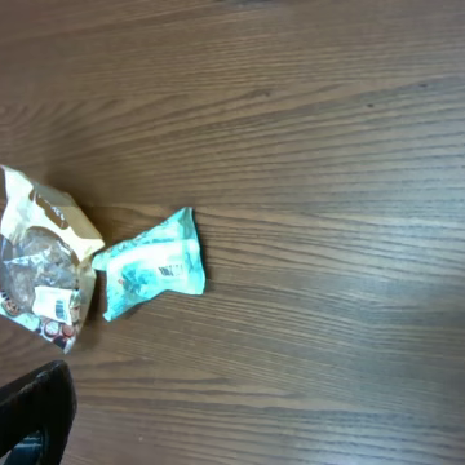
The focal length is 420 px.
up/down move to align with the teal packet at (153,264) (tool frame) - Down by 12 cm
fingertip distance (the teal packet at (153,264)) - 33 cm
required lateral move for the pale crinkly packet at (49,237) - Left
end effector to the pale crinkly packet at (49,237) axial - 32 cm
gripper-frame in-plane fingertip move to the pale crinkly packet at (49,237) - Left by 24 cm, down by 12 cm
